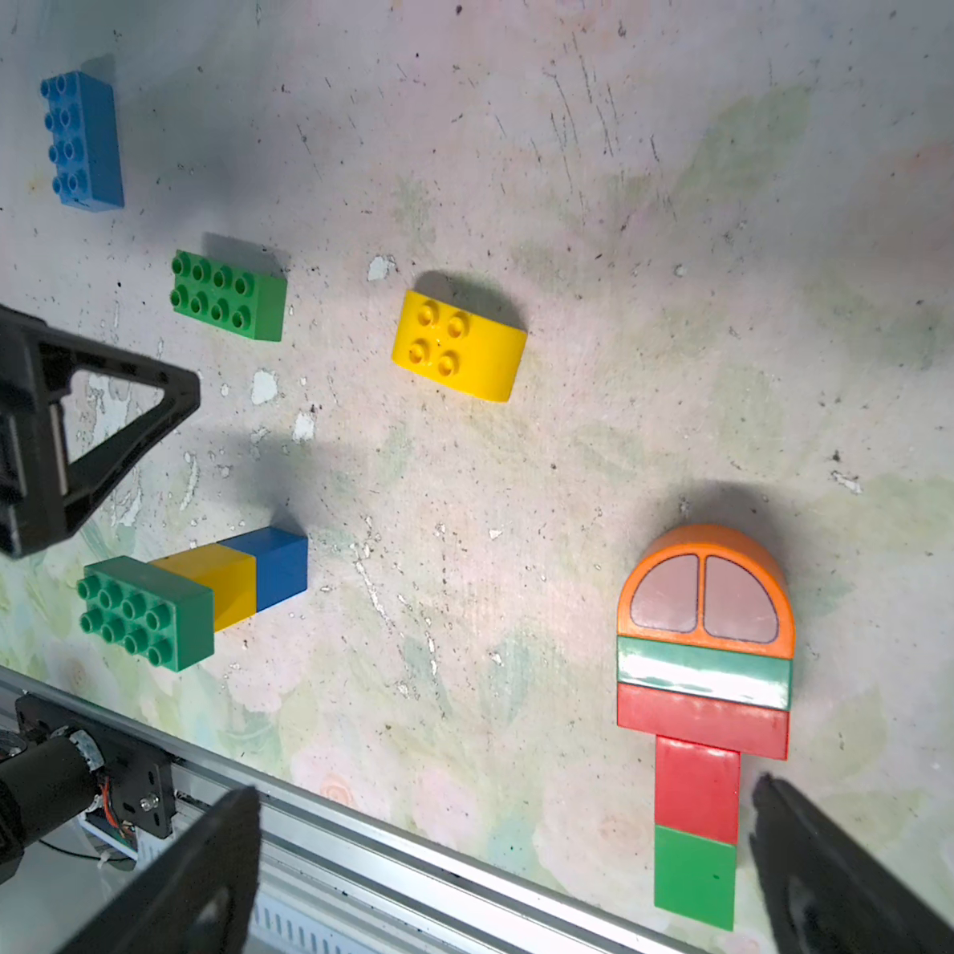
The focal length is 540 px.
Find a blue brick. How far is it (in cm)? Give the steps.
Location: (82, 108)
Edge pixels: (51, 146), (116, 137)
Span in pixels = √((116 - 51)² + (146 - 137)²) = 66 px
Physical span ≈ 3.8 cm
Distance from the camera = focal length × physical span / span in pixels = 540 × 3.8 / 66 = 31.1 cm
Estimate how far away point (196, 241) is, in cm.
32.3
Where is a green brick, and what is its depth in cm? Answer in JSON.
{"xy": [221, 295], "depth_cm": 29.4}
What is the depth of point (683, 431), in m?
0.224
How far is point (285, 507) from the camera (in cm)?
32.7
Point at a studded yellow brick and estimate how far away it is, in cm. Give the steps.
Location: (456, 346)
Edge pixels: (399, 327), (516, 370)
Span in pixels = √((516 - 399)² + (370 - 327)²) = 125 px
Physical span ≈ 5.8 cm
Distance from the camera = focal length × physical span / span in pixels = 540 × 5.8 / 125 = 25.1 cm
